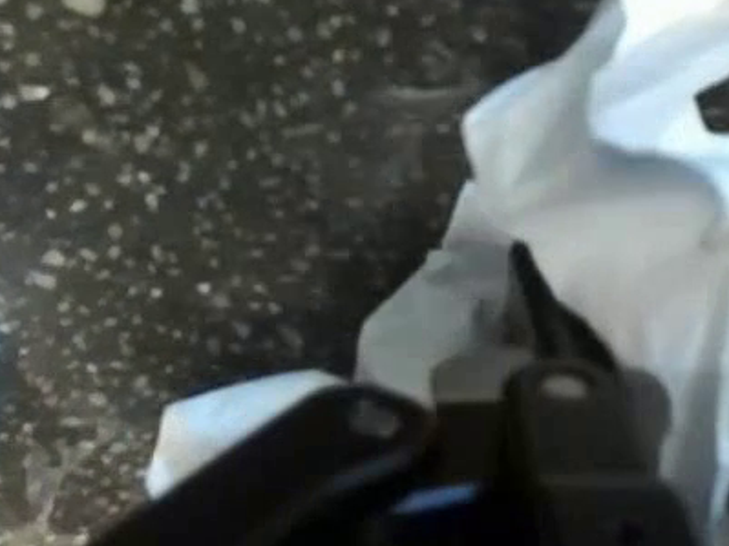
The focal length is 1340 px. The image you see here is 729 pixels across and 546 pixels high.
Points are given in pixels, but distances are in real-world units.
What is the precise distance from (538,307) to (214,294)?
64 millimetres

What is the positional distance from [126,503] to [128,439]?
14 mm

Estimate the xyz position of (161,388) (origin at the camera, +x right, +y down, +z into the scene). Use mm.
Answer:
(-31, 17, 206)

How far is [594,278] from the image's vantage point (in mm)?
147

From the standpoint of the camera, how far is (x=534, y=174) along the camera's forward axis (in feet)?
0.515

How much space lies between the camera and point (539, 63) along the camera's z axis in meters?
0.169

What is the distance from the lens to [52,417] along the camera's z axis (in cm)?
21.2

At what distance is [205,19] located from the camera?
172 mm

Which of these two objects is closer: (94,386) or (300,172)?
(300,172)

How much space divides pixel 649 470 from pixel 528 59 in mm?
71

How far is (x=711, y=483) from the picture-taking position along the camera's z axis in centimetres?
13.1

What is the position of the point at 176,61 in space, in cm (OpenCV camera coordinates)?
(-2.5, -2.8, 17.6)

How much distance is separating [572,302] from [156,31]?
0.066m

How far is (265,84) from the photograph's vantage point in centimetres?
17.6

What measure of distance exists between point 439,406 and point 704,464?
0.088 feet

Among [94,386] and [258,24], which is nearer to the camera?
[258,24]

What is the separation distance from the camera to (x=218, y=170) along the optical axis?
0.184 metres

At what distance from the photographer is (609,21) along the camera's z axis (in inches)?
5.83

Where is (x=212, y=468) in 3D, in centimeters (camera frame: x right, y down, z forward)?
(-1.3, 1.6, 11.6)
